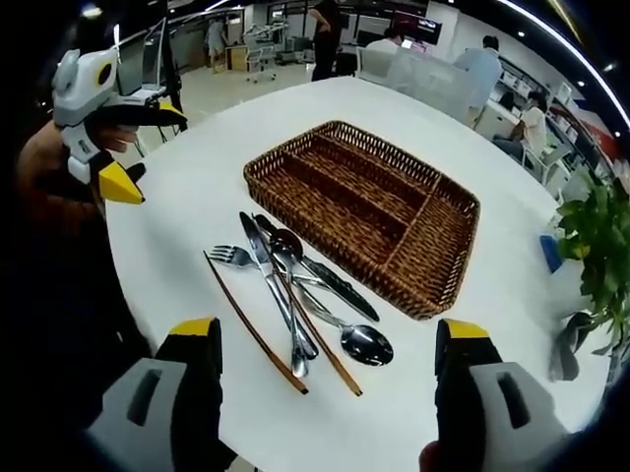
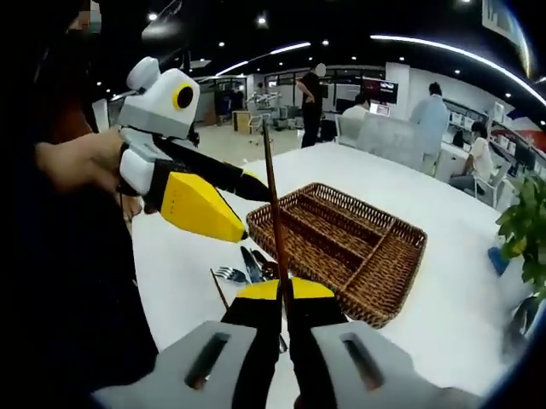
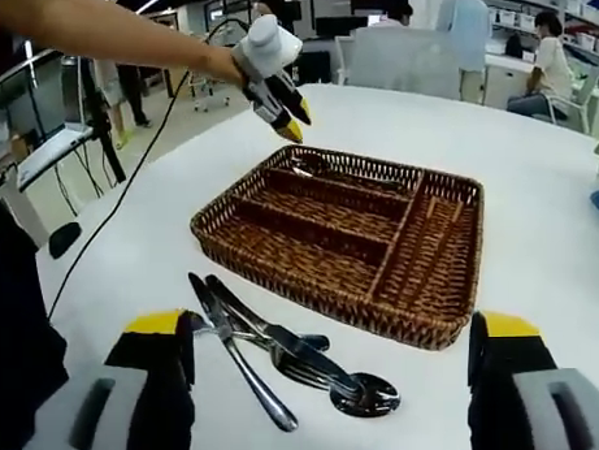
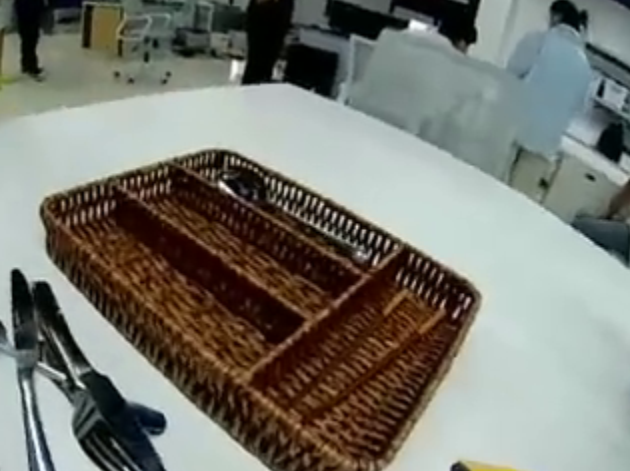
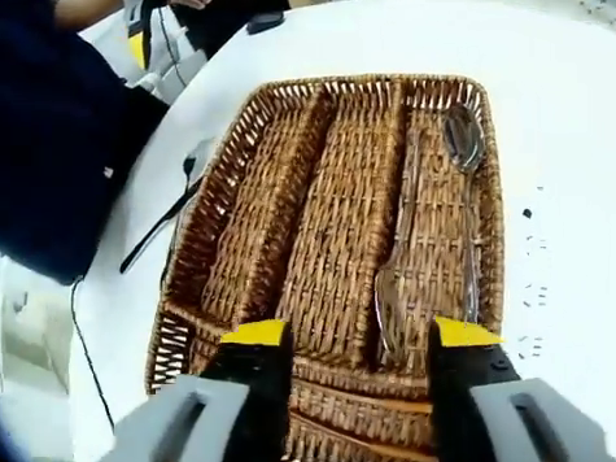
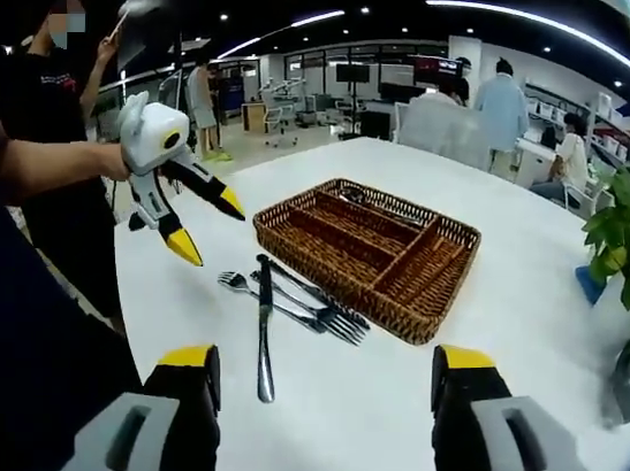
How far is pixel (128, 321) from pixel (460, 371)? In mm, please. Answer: Roughly 436 mm
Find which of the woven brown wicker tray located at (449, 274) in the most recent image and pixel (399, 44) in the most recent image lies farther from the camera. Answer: Pixel (399, 44) in the most recent image
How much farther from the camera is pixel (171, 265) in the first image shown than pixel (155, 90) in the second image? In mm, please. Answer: 143 mm
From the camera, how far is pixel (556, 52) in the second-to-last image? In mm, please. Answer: Roughly 221 mm
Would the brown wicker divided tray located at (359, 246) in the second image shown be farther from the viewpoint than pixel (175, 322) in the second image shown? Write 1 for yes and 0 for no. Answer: 1
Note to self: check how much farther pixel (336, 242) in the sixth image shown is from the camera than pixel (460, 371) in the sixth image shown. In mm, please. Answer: Roughly 349 mm
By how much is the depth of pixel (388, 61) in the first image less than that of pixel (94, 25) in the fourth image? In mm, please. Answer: 2940 mm
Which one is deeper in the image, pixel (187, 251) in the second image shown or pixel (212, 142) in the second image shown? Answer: Pixel (212, 142) in the second image shown
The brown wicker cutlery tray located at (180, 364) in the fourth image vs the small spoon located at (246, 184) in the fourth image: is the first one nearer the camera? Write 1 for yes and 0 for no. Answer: 1
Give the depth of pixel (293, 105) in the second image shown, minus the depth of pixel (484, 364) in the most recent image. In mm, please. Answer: 5362 mm
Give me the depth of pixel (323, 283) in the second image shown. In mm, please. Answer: Roughly 253 mm
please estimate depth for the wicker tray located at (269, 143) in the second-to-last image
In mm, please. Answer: Roughly 306 mm
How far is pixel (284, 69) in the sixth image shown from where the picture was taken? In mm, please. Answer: Roughly 5454 mm
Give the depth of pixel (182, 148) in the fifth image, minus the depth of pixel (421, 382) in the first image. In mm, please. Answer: 204 mm
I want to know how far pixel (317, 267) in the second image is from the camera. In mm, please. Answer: Roughly 320 mm
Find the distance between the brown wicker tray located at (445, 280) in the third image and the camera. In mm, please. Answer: Roughly 286 mm
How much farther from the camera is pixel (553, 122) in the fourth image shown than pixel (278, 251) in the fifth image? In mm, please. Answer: 1581 mm
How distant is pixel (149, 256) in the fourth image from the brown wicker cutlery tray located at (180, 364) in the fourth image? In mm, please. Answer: Roughly 150 mm
